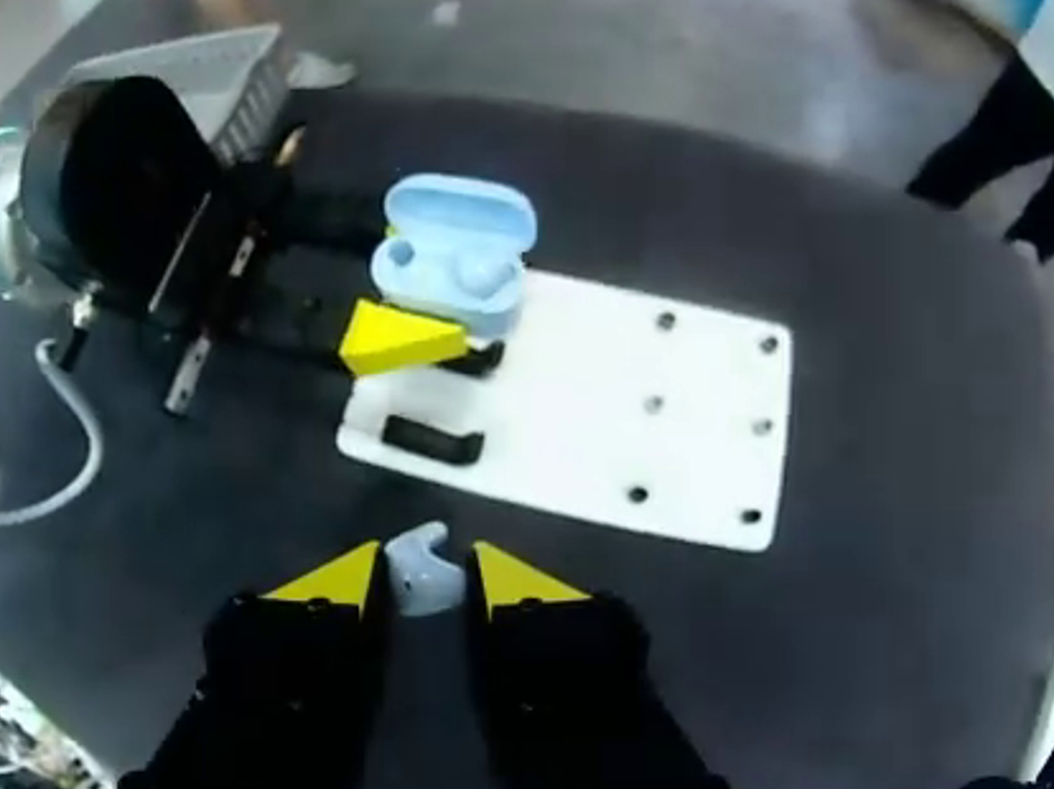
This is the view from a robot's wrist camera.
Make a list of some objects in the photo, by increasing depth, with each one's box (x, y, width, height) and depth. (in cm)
- white plastic board: [336, 272, 458, 280], 33.3 cm
- white plastic basket: [61, 25, 227, 138], 39.4 cm

